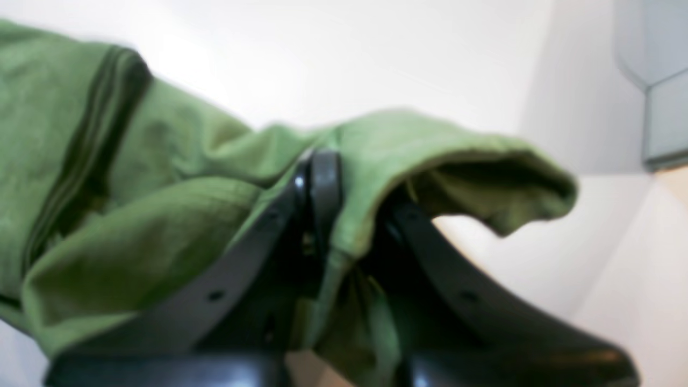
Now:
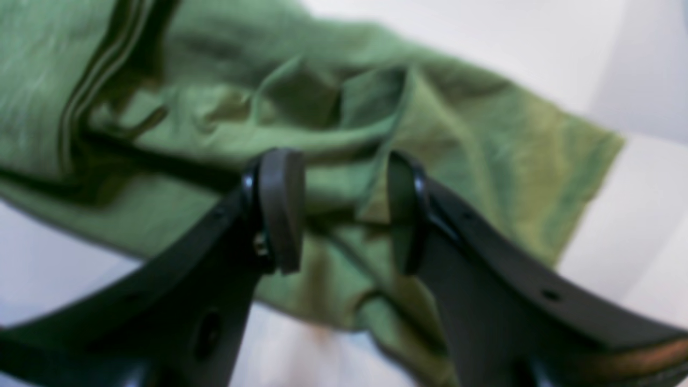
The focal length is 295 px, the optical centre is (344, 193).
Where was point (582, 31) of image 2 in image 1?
[491, 104]
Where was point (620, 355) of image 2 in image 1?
on the gripper
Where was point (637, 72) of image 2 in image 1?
[542, 129]
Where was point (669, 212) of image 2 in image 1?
[593, 240]
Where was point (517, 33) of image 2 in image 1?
[438, 115]
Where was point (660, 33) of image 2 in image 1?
[556, 94]
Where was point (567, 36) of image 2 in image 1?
[479, 110]
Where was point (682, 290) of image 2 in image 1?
[619, 307]
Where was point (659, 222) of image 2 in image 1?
[585, 251]
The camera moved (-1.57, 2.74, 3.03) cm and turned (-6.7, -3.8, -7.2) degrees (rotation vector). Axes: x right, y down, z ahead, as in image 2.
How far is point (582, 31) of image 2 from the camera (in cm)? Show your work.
Same point in image 1: (491, 104)
Lens distortion: small
Without the rotation = (491, 104) rotated by (6.7, 3.8, 7.2) degrees = (536, 83)
Shift in y = 83 - 31 = 52 px
Pixels from centre = 83 - 193 = -110 px
Depth = (focal length * move down - pixels from centre * move ahead) / shift = (295 * 2.74 - (-110) * 3.03) / 52 = (808.3 - (-333.3)) / 52 = 1141.6 / 52 = 22.0 cm
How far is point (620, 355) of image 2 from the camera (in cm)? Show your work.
Same point in image 1: it moves with the camera, so can't triangulate
Depth by eye ~ 4.0 cm
